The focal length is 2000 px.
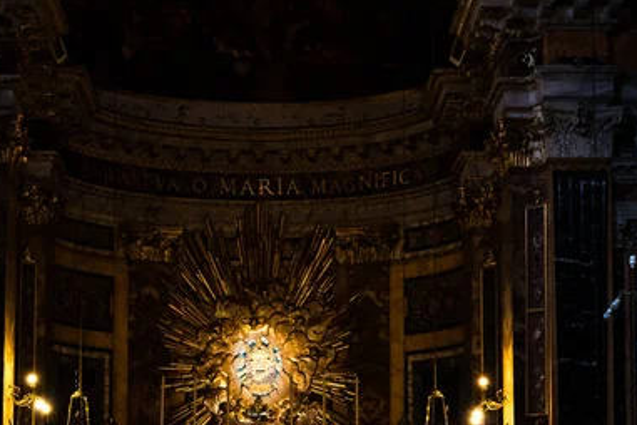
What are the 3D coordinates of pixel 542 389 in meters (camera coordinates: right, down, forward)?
(2.65, 2.09, 23.77)

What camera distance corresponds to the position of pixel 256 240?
30830 mm

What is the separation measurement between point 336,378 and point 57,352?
447 centimetres

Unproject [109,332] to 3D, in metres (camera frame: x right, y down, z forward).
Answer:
(-3.15, 1.80, 30.08)

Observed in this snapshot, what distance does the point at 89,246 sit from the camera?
2976 cm

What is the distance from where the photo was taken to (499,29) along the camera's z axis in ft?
81.6

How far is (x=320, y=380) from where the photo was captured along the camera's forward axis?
30.5 meters

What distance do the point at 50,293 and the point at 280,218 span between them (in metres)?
4.34

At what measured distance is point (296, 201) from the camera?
31284 mm

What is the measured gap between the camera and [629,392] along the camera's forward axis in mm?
23126

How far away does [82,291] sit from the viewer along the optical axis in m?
29.6

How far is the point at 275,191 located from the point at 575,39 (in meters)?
8.59

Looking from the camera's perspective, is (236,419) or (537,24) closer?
(537,24)

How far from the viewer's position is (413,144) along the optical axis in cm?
3007

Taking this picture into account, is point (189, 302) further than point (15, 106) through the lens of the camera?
Yes

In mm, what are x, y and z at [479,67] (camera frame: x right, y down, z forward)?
(2157, -1944, 26976)

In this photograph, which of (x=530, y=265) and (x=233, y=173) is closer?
(x=530, y=265)

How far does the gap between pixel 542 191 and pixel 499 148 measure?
987 mm

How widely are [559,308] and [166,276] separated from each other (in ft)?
29.4

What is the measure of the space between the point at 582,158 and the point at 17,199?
290 inches

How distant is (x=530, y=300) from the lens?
79.0ft
